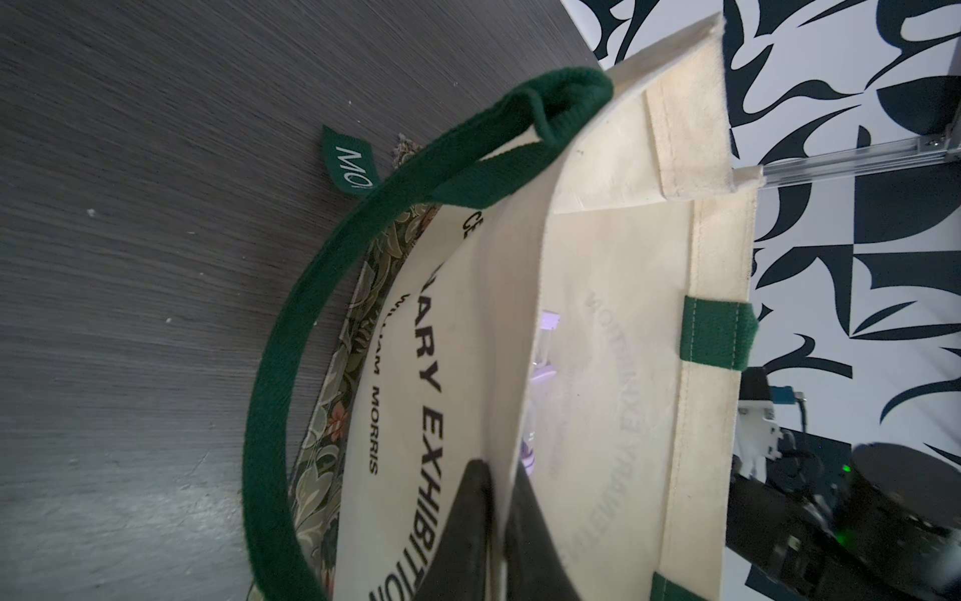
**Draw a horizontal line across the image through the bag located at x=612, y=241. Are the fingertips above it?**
No

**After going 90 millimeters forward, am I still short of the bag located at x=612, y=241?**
Yes

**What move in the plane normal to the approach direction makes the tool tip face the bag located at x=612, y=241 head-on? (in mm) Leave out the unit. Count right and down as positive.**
[+90, -13]

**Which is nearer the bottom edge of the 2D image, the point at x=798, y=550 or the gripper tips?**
The point at x=798, y=550

